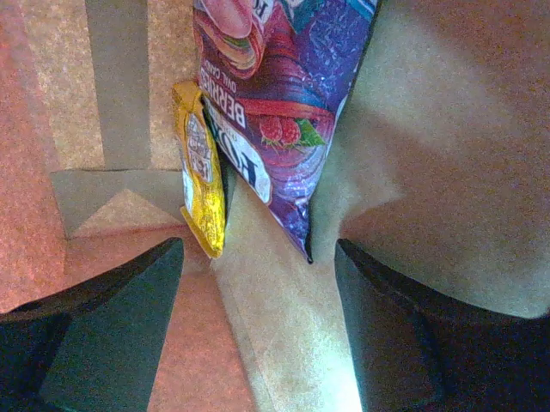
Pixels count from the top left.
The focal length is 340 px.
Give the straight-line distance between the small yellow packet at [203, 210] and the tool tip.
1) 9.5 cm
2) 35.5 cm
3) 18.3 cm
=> 1
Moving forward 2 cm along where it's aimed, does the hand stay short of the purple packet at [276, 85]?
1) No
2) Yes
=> 2
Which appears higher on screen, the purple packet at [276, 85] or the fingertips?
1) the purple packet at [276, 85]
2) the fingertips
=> 1
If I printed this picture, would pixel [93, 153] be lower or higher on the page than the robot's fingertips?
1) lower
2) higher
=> 2
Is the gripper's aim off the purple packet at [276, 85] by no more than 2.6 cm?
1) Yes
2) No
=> 2
